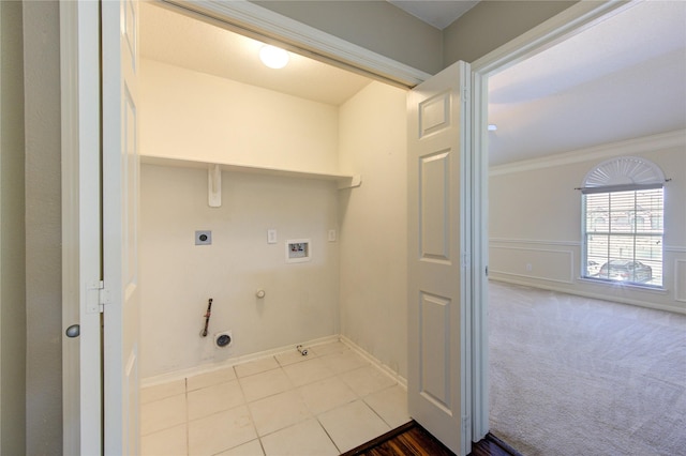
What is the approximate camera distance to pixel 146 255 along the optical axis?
209 centimetres

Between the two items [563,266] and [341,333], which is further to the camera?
[563,266]

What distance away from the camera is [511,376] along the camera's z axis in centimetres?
221

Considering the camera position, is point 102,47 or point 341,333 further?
point 341,333

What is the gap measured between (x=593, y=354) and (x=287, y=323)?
294 cm

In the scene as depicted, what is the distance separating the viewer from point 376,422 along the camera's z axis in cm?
171

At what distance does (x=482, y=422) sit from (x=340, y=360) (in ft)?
4.09

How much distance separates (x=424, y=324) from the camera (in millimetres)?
1647

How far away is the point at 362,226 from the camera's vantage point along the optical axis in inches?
100

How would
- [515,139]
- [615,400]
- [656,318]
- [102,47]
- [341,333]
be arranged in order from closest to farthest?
[102,47]
[615,400]
[341,333]
[656,318]
[515,139]

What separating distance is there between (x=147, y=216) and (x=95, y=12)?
1772 millimetres

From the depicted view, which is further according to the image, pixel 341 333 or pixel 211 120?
pixel 341 333

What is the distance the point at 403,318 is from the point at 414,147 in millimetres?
1291

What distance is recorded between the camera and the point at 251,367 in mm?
2363

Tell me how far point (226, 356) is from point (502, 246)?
5.73 metres

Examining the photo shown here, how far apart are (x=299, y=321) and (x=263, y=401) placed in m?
0.88

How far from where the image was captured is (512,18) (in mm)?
1351

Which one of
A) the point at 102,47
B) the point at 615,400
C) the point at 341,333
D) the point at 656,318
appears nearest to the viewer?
the point at 102,47

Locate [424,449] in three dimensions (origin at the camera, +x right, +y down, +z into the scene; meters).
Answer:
(0.46, 1.24, 1.51)

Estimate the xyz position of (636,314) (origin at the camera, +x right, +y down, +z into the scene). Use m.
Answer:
(3.99, 1.17, 3.66)

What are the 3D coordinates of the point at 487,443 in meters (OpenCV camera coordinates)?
(0.82, 1.23, 1.53)

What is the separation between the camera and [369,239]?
8.11ft

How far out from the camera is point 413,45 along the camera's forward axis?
1630mm
